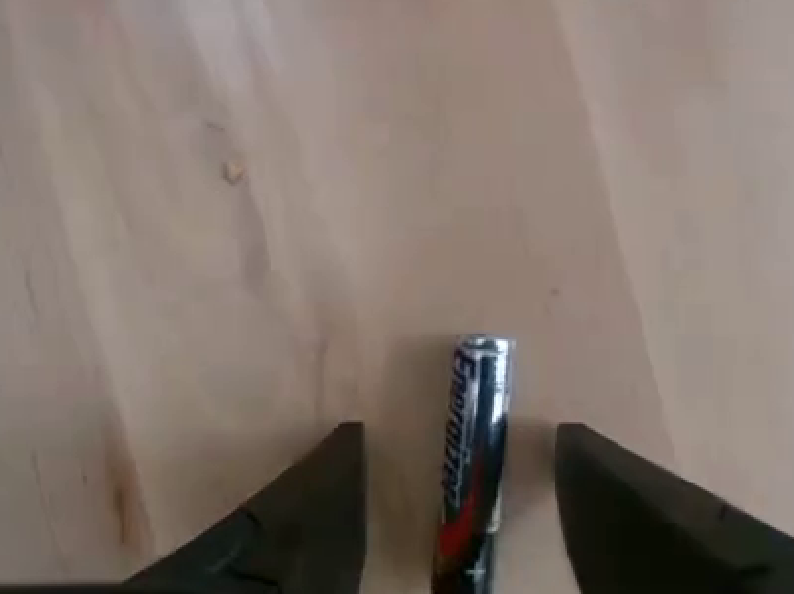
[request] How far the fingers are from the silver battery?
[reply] around 0.016 m
